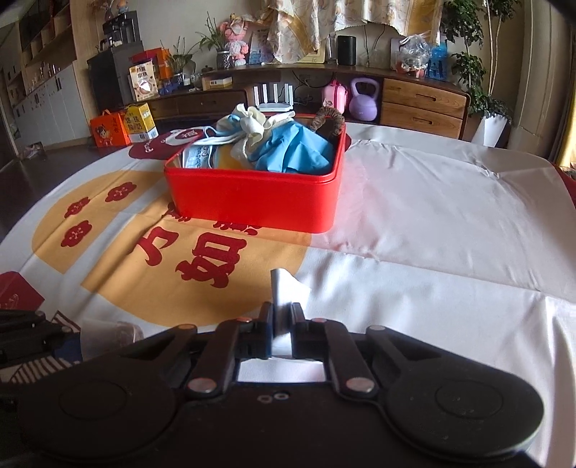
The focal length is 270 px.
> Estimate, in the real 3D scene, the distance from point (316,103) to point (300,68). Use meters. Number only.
0.347
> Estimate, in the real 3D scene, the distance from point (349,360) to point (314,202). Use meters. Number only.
0.176
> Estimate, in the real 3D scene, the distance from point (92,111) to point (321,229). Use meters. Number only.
2.907
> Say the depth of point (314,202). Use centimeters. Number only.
22.9
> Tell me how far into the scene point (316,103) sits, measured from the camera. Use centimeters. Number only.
162.9
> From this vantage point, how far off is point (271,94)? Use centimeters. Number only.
158.2
